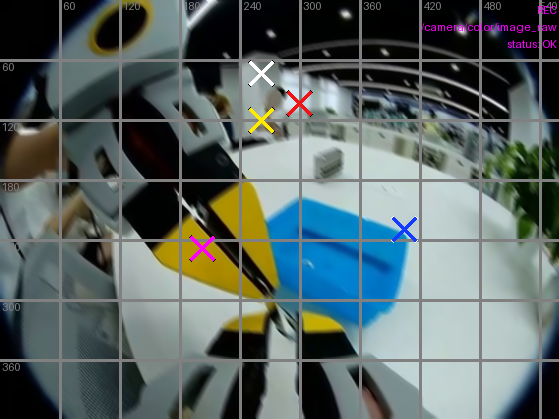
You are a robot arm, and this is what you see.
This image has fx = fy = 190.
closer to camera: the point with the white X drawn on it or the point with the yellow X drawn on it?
the point with the yellow X drawn on it
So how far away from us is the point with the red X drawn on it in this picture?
around 4351 millimeters
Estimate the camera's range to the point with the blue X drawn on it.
around 291 millimeters
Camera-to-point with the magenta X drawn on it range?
around 63 millimeters
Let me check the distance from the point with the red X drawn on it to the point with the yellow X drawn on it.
around 3205 millimeters
